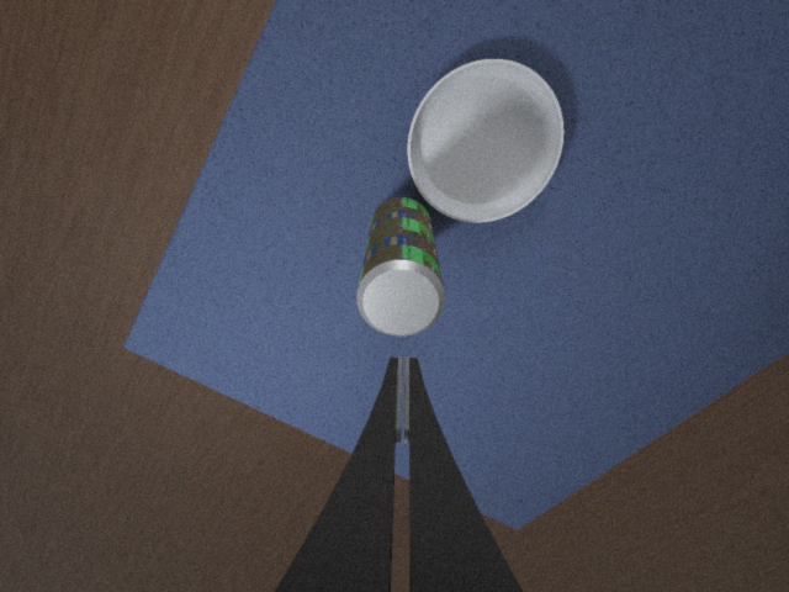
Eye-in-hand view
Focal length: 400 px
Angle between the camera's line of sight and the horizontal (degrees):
60
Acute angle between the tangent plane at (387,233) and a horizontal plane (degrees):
90
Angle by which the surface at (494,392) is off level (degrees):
0
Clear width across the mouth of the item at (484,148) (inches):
4.4
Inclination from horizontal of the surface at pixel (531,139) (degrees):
0
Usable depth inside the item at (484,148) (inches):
0.6
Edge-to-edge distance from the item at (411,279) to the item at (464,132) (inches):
0.3
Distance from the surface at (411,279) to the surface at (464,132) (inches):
5.9
